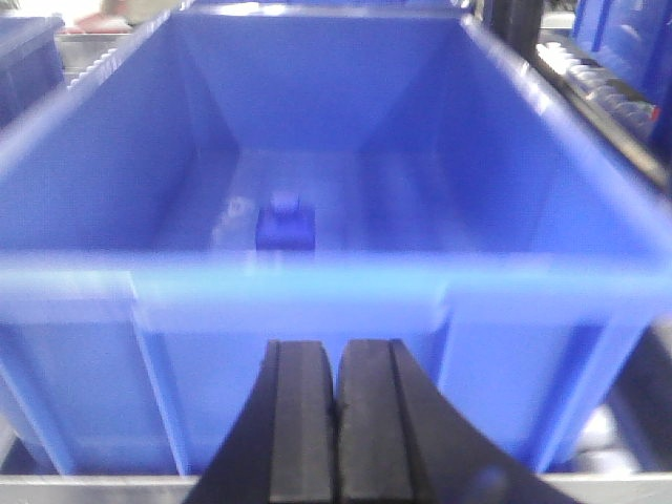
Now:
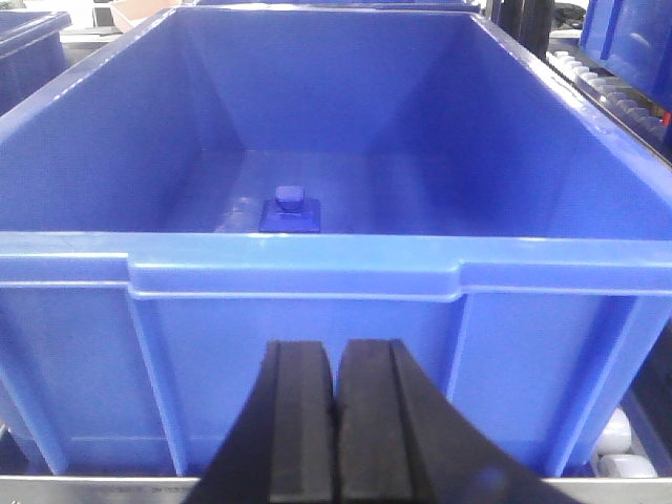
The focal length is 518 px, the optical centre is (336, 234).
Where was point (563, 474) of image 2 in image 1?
[548, 469]
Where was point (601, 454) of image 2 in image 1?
[583, 450]
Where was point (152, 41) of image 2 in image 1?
[147, 48]
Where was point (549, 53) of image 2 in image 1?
[541, 44]
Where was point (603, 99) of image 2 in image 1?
[592, 94]
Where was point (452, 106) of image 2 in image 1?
[443, 107]
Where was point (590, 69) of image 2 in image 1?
[581, 62]
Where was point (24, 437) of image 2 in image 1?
[33, 442]
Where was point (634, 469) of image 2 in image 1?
[612, 468]
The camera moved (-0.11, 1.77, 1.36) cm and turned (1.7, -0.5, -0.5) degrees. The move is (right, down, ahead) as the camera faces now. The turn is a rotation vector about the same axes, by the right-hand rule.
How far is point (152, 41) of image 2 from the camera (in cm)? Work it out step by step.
In image 1: (147, 48)
Lens distortion: small
With the camera's turn undone = (147, 48) rotated by (-1.7, 0.5, 0.5) degrees = (156, 64)
Disparity in y = 64 - 41 = 23 px
Pixels from centre = 64 - 234 = -170 px
Depth = (focal length * move down - pixels from centre * move ahead) / disparity = (518 * 1.77 - (-170) * 1.36) / 23 = (916.86 - (-231.2)) / 23 = 1148.06 / 23 = 49.9 cm
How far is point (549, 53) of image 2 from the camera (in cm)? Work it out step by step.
In image 1: (541, 44)
Lens distortion: small
With the camera's turn undone = (541, 44) rotated by (-1.7, 0.5, 0.5) degrees = (546, 62)
Disparity in y = 62 - 53 = 9 px, too small to triangulate
Depth ≈ 105.4 cm
